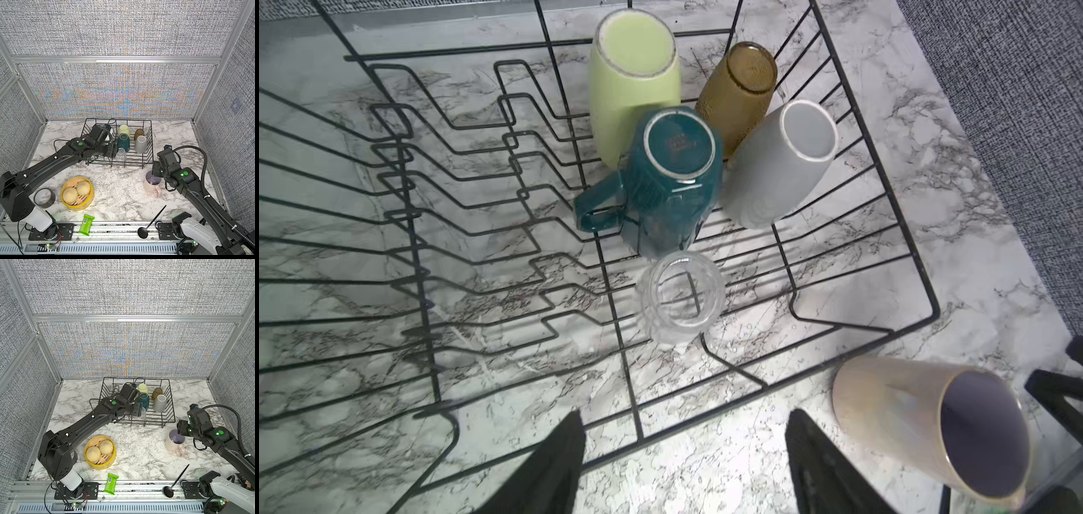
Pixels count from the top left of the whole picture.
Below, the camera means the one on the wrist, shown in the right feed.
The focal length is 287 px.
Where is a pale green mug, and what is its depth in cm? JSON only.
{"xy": [633, 76], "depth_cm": 19.7}
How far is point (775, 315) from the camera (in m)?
0.324
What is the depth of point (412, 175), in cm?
27.6
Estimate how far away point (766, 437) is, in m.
0.295
